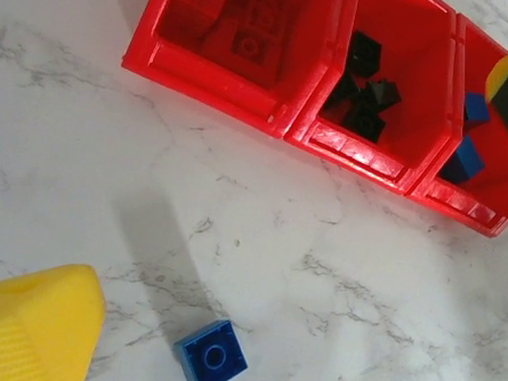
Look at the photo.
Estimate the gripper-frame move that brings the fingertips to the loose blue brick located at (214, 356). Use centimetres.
7 cm left / 17 cm down / 10 cm forward
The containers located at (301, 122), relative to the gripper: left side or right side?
left
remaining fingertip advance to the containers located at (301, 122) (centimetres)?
22 cm
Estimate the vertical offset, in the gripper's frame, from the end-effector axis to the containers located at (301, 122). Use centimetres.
7 cm down
